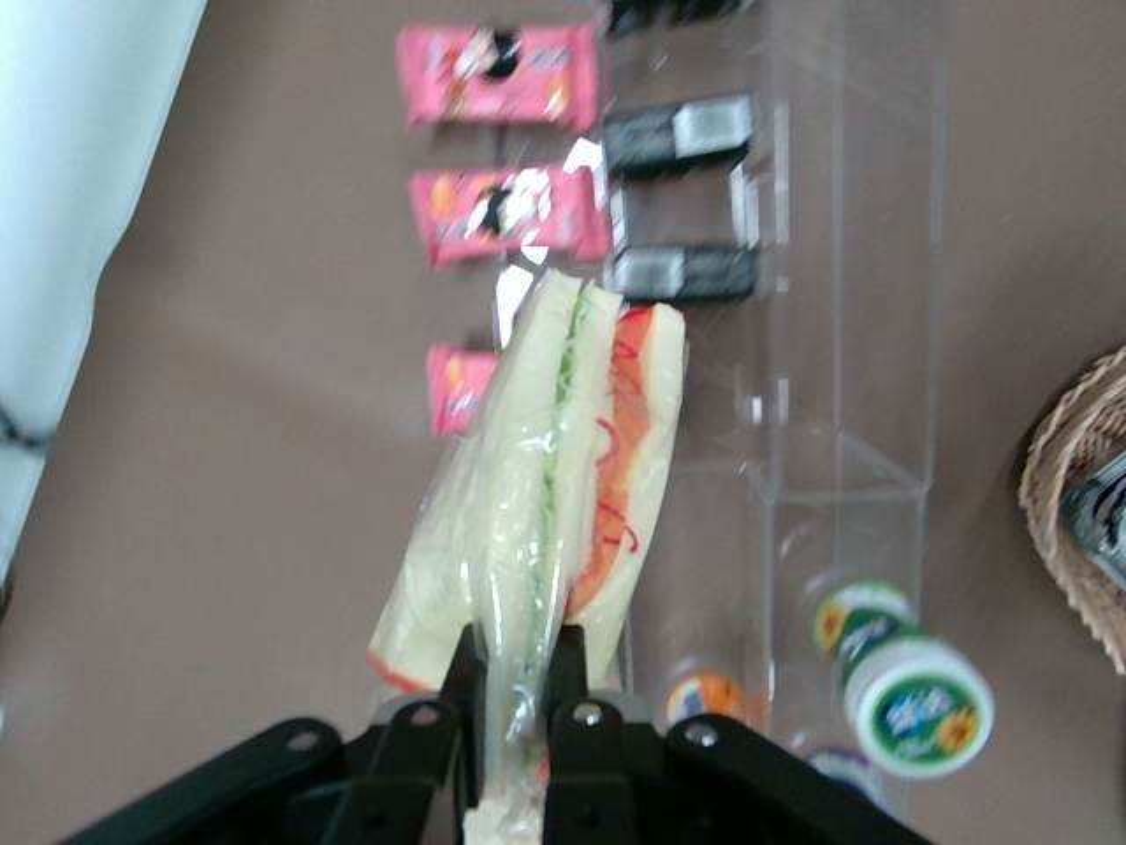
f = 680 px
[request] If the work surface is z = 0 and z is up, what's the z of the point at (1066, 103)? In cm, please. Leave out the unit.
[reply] 0.0
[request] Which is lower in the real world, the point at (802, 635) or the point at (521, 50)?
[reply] point at (521, 50)
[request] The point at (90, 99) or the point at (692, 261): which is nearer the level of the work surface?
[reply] point at (90, 99)
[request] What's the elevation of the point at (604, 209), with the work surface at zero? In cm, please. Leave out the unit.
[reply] 4.7
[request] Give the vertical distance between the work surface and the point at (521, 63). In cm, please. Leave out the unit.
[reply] 6.6
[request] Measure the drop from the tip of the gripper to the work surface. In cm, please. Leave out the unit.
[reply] 35.6
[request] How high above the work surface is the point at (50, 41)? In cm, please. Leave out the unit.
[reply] 6.5
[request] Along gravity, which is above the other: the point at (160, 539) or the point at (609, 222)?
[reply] point at (609, 222)
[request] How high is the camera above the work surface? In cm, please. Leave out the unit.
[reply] 49.5
